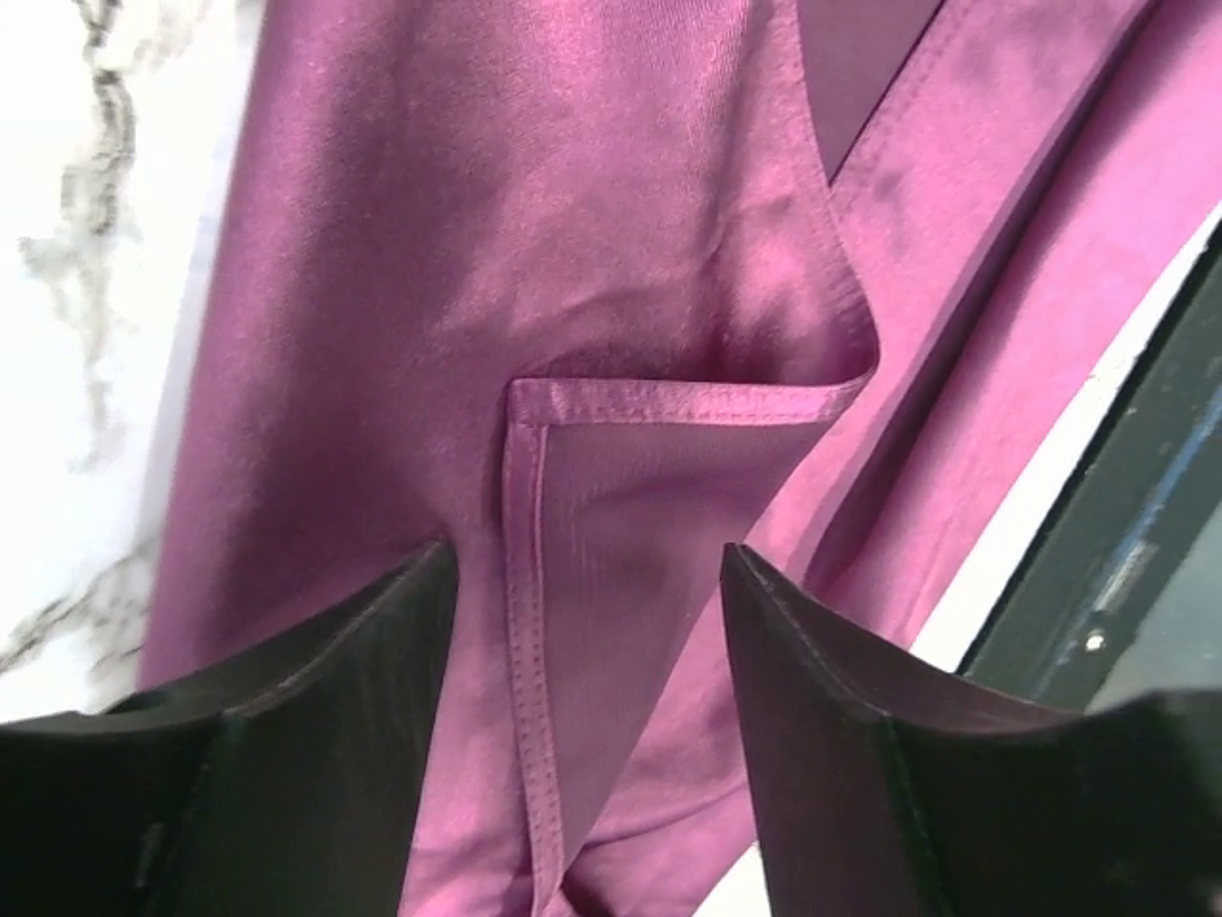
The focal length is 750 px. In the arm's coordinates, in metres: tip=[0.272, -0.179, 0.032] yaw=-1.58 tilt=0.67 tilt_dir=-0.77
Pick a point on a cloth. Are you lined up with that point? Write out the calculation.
Cloth: pixel (554, 306)
Where the gripper would land if lowered vertically: (567, 545)
Error right in the image ≈ 0.002 m
Error up in the image ≈ 0.048 m
Image right, in the arm's axes = (cos(yaw), sin(yaw)) = (cos(-1.58), sin(-1.58)) = (-0.009, -1.000)
Image up, in the arm's axes = (-sin(yaw), cos(yaw)) = (1.000, -0.009)
Move = error right · image right + error up · image up = 0.002 · (-0.009, -1.000) + 0.048 · (1.000, -0.009) = (0.048, -0.002) m
Target = tip + move = (0.272, -0.179) + (0.048, -0.002) = (0.320, -0.181) m
Length of the move = √(0.048² + (-0.002)²) = 0.048 m
Lined up (within 0.02 m)? 0.048 ≥ 0.02, so no
